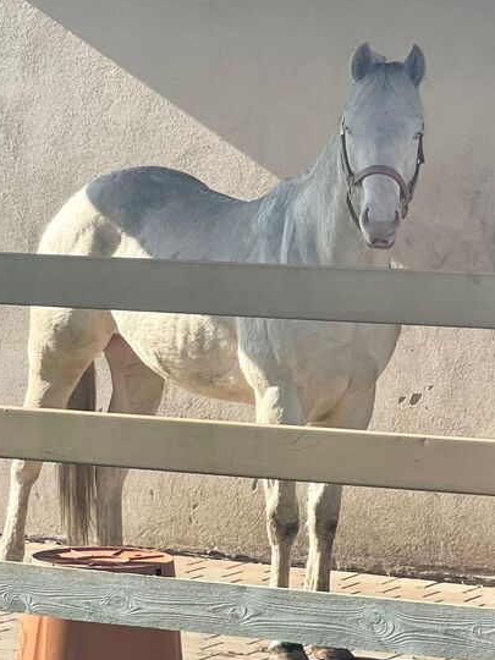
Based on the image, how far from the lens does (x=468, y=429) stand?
258 inches

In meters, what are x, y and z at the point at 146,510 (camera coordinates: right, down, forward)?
(-0.49, 0.87, 7.08)

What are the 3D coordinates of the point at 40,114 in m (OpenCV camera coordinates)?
(-1.00, -1.05, 7.15)

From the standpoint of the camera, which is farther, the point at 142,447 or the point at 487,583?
the point at 487,583

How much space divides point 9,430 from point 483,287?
1.21m

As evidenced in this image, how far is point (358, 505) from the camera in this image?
22.2 feet

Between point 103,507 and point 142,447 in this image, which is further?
point 103,507

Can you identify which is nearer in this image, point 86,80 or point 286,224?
point 286,224

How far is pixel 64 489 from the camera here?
620 cm

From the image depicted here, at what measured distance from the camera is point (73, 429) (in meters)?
3.58

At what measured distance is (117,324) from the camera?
20.3 feet

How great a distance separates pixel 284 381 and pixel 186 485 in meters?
1.79

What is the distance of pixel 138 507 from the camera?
279 inches

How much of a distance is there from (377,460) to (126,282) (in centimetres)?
76

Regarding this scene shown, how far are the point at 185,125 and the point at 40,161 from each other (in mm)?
757

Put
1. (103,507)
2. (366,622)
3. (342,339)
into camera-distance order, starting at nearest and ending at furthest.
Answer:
1. (366,622)
2. (342,339)
3. (103,507)

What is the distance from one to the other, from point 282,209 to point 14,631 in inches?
74.6

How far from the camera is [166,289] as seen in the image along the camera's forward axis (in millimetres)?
3566

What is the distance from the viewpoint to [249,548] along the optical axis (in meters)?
6.93

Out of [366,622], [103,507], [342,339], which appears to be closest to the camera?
[366,622]

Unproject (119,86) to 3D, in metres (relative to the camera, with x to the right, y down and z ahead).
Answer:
(-0.61, -1.16, 7.01)

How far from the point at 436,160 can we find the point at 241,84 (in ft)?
3.23

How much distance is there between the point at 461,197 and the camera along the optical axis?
21.3ft
